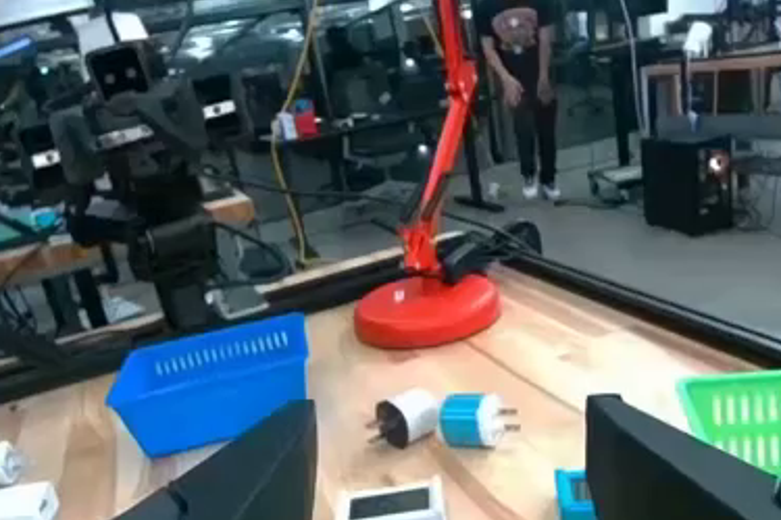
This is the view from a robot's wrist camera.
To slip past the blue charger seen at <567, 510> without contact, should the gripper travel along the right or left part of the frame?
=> left
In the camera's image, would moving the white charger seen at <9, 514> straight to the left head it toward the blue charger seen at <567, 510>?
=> no
